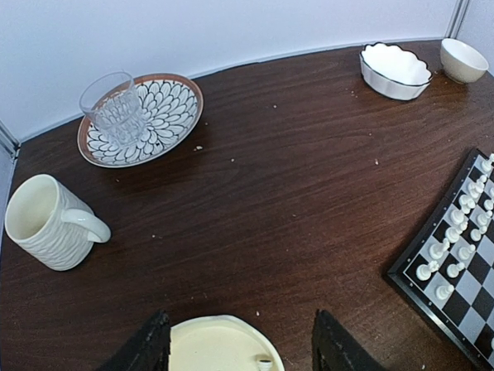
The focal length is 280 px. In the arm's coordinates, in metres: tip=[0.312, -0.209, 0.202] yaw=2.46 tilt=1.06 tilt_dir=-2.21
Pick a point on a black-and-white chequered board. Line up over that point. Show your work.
Black-and-white chequered board: pixel (466, 316)
Where the gripper would land: (256, 344)
Offset right in the picture: about 0.234 m
Offset up in the picture: about -0.008 m, after correcting for the viewing angle (in raw pixels, the point is above the landing spot)
Picture right, in the arm's axes = (cos(yaw), sin(yaw)) = (cos(2.46), sin(2.46)) = (-0.777, 0.630)
Picture up, in the arm's axes = (-sin(yaw), cos(yaw)) = (-0.630, -0.777)
Move = offset right * picture right + offset up * picture up = 0.234 * (-0.777, 0.630) + (-0.008) * (-0.630, -0.777) = (-0.177, 0.154) m
Target = tip + move = (0.312, -0.209) + (-0.177, 0.154) = (0.135, -0.055) m
Distance to move = sqrt((-0.177)^2 + 0.154^2) = 0.235 m
Already lined up (within 0.02 m)? 0.235 >= 0.02, so no
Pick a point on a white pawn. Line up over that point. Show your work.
White pawn: pixel (443, 291)
Where the gripper would land: (256, 344)
Offset right in the picture: about 0.208 m
Offset up in the picture: about 0.027 m
Picture right, in the arm's axes = (cos(yaw), sin(yaw)) = (cos(2.46), sin(2.46)) = (-0.777, 0.630)
Picture up, in the arm's axes = (-sin(yaw), cos(yaw)) = (-0.630, -0.777)
Move = offset right * picture right + offset up * picture up = 0.208 * (-0.777, 0.630) + 0.027 * (-0.630, -0.777) = (-0.179, 0.110) m
Target = tip + move = (0.312, -0.209) + (-0.179, 0.110) = (0.133, -0.099) m
Distance to move = sqrt((-0.179)^2 + 0.110^2) = 0.210 m
Already lined up (within 0.02 m)? 0.210 >= 0.02, so no
